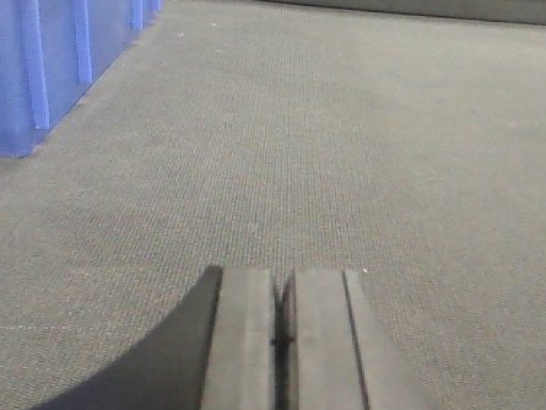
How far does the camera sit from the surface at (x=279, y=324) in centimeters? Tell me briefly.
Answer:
Estimated at 9.2 cm.
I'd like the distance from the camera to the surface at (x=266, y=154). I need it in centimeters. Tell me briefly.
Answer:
46.7 cm from the camera.
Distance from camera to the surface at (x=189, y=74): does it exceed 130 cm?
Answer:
no
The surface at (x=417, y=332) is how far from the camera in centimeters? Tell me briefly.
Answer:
30.2 cm from the camera.
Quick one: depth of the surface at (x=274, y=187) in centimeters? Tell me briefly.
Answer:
Maybe 42.0 cm.
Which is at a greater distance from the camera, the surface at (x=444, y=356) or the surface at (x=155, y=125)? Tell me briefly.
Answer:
The surface at (x=155, y=125) is further away.
